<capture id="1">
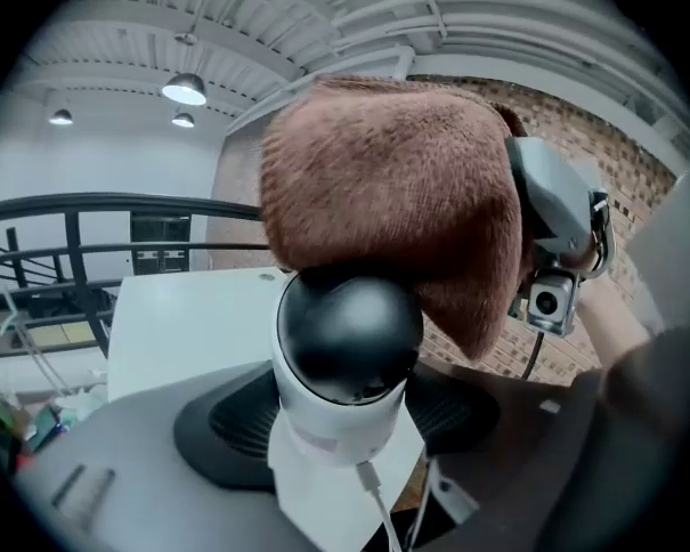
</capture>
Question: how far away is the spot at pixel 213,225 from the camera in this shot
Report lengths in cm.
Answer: 389 centimeters

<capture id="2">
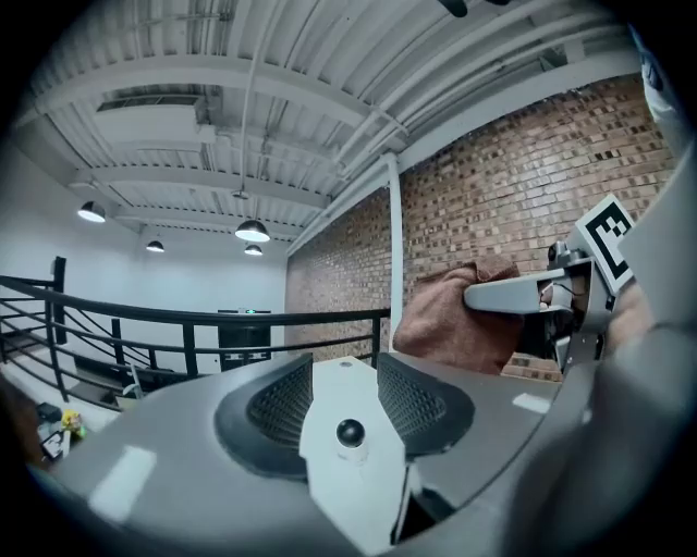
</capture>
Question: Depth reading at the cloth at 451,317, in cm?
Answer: 16 centimeters

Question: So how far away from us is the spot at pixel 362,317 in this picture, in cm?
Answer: 134 centimeters

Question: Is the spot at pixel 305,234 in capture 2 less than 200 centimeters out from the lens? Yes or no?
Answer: no

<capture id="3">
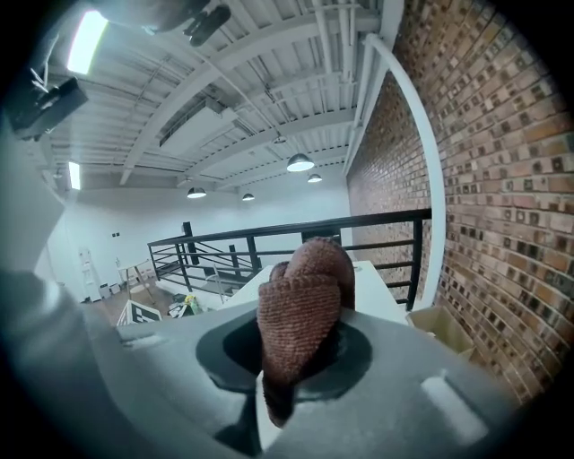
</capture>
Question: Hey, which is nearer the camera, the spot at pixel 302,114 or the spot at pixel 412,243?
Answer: the spot at pixel 412,243

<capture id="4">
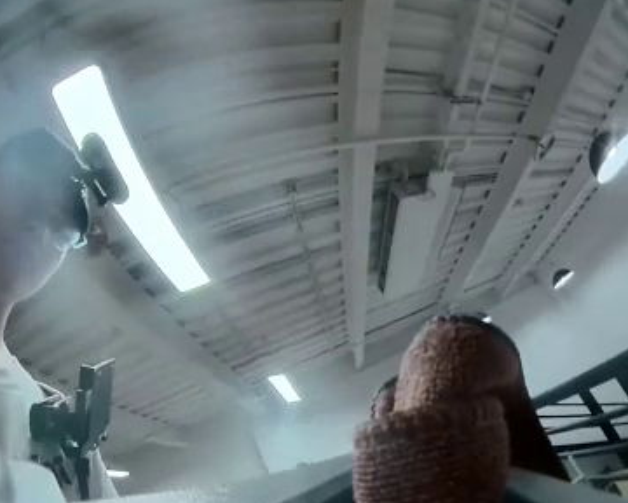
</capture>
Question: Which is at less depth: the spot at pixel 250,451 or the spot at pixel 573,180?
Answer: the spot at pixel 573,180

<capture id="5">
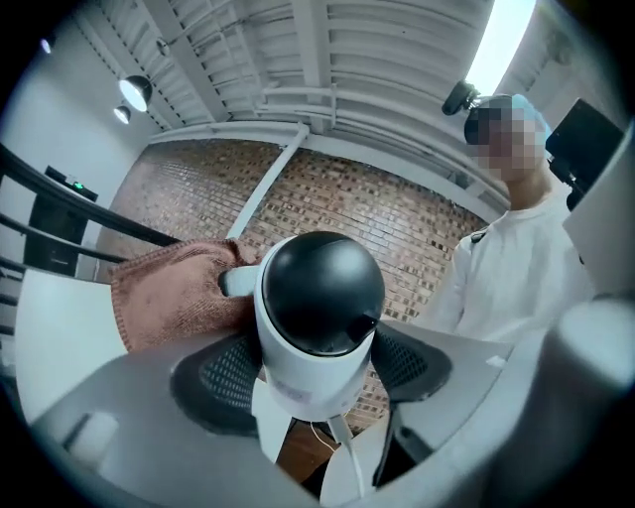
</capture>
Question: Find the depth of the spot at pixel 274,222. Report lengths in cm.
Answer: 126 centimeters

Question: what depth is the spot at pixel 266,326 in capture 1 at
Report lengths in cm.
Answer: 43 centimeters

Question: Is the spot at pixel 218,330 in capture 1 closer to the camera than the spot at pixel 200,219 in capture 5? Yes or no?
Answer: yes

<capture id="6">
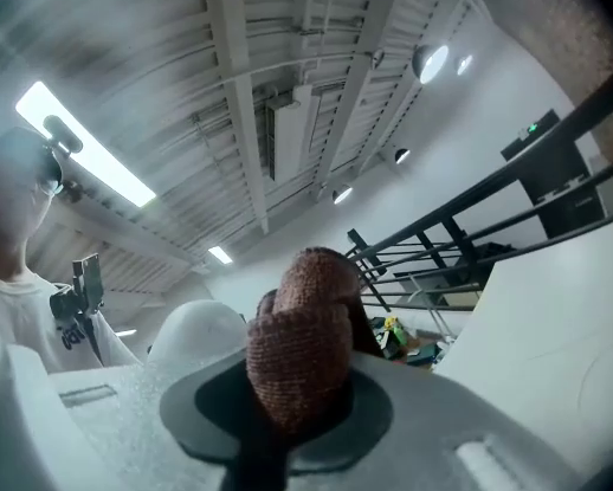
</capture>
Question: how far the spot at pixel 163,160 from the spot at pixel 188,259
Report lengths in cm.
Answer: 214 centimeters

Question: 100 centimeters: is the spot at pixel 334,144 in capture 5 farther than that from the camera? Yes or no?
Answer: yes

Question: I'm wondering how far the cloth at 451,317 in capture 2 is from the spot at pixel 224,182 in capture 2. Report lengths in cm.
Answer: 322 centimeters

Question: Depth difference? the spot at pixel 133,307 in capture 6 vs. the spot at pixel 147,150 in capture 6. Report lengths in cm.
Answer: 142 centimeters

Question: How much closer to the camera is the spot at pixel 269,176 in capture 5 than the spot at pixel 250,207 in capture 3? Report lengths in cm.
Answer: 531 centimeters

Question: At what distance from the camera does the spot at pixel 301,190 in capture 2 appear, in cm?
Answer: 276 centimeters

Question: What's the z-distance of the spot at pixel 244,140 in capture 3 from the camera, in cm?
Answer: 271 centimeters

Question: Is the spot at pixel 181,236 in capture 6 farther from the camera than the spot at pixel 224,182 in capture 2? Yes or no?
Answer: yes

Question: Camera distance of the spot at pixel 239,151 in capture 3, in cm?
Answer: 281 centimeters

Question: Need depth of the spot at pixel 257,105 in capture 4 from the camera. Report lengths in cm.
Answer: 163 centimeters

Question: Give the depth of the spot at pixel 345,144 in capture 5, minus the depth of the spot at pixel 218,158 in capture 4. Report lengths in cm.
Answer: -37 centimeters

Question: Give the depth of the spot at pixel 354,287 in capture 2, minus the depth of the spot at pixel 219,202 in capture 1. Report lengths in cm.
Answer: 140 centimeters

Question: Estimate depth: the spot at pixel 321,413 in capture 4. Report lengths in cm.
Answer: 404 centimeters

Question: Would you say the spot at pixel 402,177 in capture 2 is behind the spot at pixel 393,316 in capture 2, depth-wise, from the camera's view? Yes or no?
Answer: yes

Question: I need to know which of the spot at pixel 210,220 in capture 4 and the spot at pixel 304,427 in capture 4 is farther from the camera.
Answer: the spot at pixel 304,427 in capture 4

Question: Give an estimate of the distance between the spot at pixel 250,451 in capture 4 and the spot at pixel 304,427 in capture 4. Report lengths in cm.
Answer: 103 centimeters

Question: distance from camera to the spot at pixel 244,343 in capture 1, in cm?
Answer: 35 centimeters

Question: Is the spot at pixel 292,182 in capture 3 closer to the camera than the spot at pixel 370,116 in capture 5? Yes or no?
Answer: no

